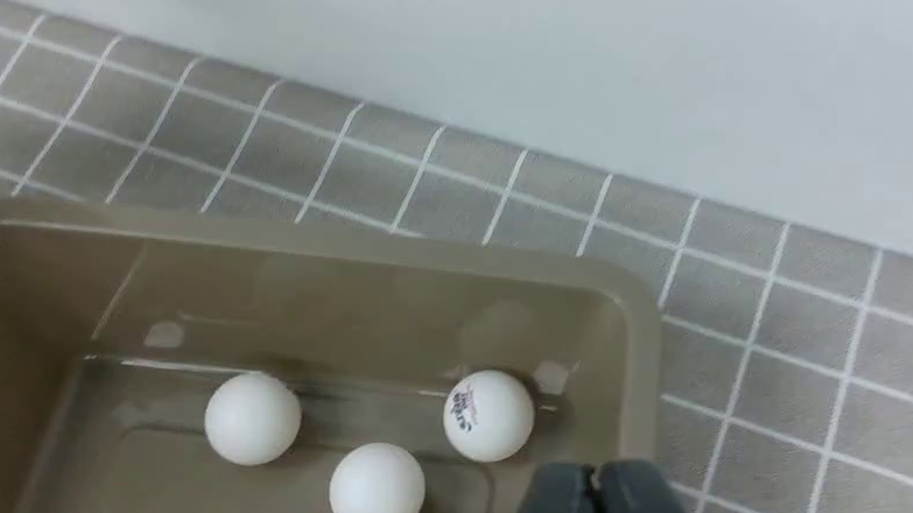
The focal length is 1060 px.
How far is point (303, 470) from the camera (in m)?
0.496
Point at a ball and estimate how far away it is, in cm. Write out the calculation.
Location: (251, 421)
Edges: (217, 453), (285, 385)
Apparent size = √((285 − 217)² + (453 − 385)²) = 96 px
Real size ≈ 4.1 cm
Distance = focal length × real size / apparent size = 1060 × 4.1 / 96 = 45.3 cm
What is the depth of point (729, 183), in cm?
54.1
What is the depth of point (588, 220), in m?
0.560
